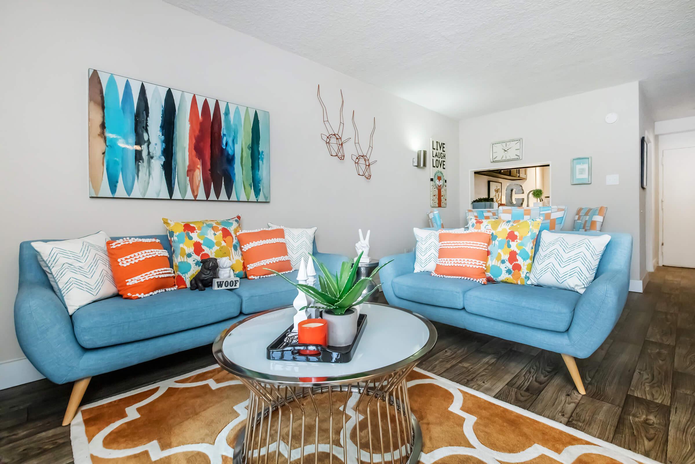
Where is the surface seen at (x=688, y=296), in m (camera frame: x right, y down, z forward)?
(3.78, 0.72, 3.79)

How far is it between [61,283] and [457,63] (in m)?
3.76

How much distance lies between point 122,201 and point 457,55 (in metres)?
3.22

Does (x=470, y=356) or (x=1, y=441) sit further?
(x=470, y=356)

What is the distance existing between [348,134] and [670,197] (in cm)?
585

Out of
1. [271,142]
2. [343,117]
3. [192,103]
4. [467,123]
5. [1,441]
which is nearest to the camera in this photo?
[1,441]

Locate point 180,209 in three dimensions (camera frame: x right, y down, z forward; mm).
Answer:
(-1303, -173, 2666)

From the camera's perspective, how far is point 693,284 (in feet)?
14.6

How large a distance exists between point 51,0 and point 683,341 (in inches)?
190

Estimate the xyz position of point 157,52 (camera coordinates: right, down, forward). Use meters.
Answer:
(-1.40, -1.32, 2.53)

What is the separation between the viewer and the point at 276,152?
3.27 m

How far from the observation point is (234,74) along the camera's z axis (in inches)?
117

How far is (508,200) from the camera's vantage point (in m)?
4.91

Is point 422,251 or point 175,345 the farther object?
point 422,251

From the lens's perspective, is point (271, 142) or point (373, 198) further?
point (373, 198)

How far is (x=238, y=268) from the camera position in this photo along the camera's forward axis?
8.39 ft

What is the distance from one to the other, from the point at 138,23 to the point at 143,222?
4.62 feet

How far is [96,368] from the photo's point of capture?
5.43 feet

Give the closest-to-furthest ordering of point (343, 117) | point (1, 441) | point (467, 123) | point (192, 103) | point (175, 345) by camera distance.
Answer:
point (1, 441) < point (175, 345) < point (192, 103) < point (343, 117) < point (467, 123)

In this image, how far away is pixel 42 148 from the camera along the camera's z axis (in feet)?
6.82

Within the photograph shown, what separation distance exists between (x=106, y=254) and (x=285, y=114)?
78.9 inches

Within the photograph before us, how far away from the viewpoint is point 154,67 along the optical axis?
2516 mm

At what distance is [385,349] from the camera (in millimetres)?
1259
